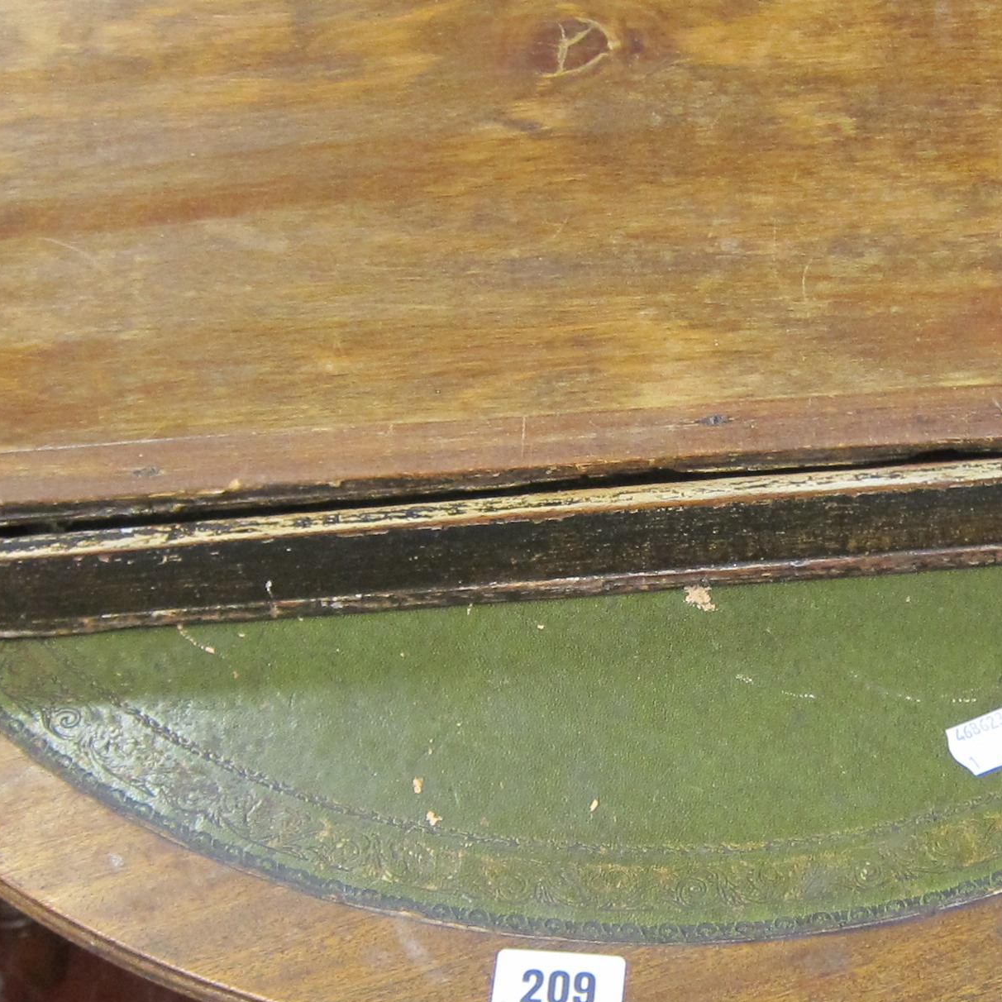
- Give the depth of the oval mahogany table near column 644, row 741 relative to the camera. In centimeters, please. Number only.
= 88.4
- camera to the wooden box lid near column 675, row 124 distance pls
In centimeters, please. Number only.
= 93.5
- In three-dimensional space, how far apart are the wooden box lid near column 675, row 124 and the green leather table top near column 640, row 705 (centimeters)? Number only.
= 18.5
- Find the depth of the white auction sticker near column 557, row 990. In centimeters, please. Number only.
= 84.4
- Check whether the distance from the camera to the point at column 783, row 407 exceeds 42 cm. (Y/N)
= Y
